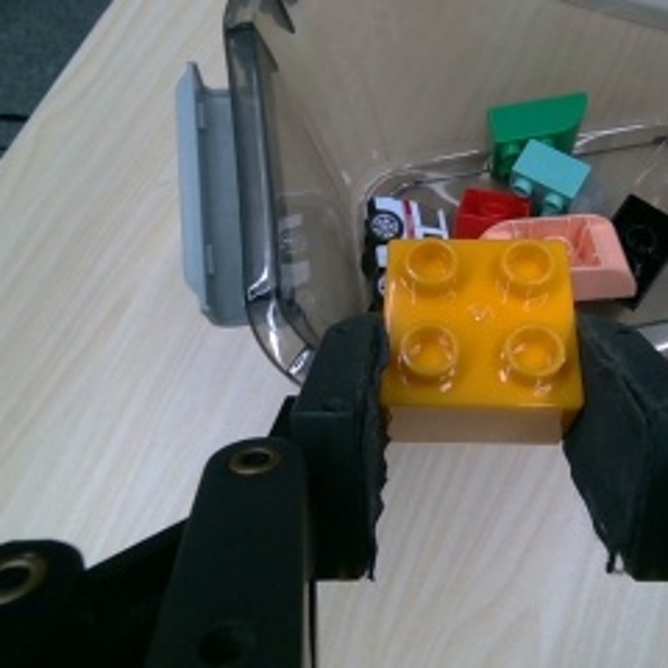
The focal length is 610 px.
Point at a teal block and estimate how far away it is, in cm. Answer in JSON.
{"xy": [549, 173], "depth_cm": 27.6}
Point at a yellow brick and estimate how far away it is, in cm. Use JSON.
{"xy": [480, 382], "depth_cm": 9.6}
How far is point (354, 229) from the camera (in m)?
0.310
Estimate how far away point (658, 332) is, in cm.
15.8
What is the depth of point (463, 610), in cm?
26.4
